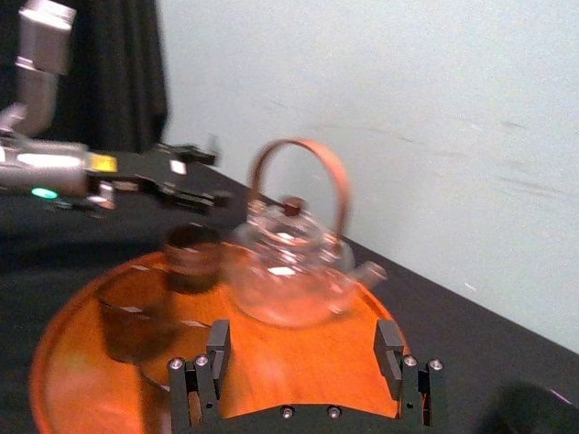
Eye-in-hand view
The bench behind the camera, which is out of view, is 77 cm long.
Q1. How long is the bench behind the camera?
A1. The bench behind the camera is 77 cm long.

Q2. Could you estimate how far the tray at column 79, row 337 is from the camera in meters? Leave out the unit.
A2. 0.333

Q3. Point column 335, row 253 is how far from the camera in meters? Leave out the unit.
A3. 0.362

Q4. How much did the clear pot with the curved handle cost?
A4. Can't tell from the photo

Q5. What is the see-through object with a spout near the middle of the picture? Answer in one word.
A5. Teapot

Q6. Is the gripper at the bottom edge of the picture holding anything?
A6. No, its jaws are open and nothing is held between them.

Q7. How far is point column 398, row 134 from me, looking through this camera in meters? Leave out the unit.
A7. 0.515

